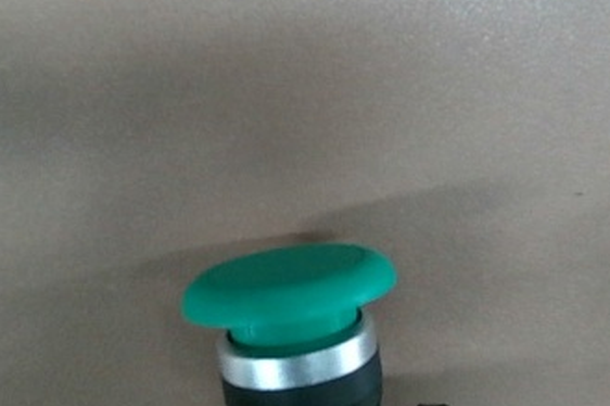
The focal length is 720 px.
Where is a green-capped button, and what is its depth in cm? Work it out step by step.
Position in the image: (290, 299)
Edge pixels: (182, 300), (384, 293)
Span in pixels = sqrt((384 - 182)**2 + (300 - 293)**2) = 202 px
Actual span ~ 3.6 cm
Depth = focal length * actual span / span in pixels = 720 * 3.6 / 202 = 12.8 cm
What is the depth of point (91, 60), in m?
0.14
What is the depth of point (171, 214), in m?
0.15
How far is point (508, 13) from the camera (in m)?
0.15
